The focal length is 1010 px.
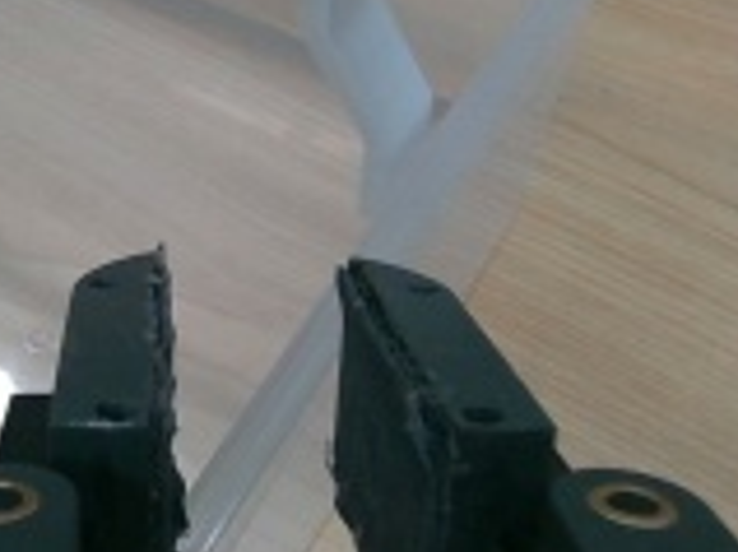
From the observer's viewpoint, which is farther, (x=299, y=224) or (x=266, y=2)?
(x=266, y=2)

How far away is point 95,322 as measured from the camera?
3.53 inches

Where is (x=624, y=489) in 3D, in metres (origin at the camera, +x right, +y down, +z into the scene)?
(0.018, 0.015, 0.077)

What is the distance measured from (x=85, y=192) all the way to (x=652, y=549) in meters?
0.20

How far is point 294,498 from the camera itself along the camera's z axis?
20.2 cm

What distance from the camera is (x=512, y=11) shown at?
280 mm

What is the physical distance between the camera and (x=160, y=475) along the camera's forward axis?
0.08m

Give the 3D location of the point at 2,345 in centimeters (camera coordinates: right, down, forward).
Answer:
(-8.2, 1.6, 21.6)

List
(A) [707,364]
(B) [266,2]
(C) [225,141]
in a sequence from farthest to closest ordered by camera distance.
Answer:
(B) [266,2]
(C) [225,141]
(A) [707,364]

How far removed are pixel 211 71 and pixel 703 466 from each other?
0.15 meters

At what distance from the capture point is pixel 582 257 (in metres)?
0.24

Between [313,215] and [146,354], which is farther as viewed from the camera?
[313,215]

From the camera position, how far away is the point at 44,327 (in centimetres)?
22.0

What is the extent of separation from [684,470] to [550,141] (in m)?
0.09

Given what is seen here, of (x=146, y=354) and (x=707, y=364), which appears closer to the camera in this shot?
(x=146, y=354)

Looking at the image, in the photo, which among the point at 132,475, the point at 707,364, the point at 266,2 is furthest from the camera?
the point at 266,2

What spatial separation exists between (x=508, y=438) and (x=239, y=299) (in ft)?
0.51

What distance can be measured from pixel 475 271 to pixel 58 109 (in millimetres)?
114

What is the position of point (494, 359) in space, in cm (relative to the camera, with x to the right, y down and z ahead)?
(1.0, 0.7, 8.8)

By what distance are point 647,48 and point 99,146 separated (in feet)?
0.46

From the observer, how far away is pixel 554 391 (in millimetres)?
220

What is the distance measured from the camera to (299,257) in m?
0.23

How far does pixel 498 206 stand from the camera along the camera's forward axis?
23.7cm
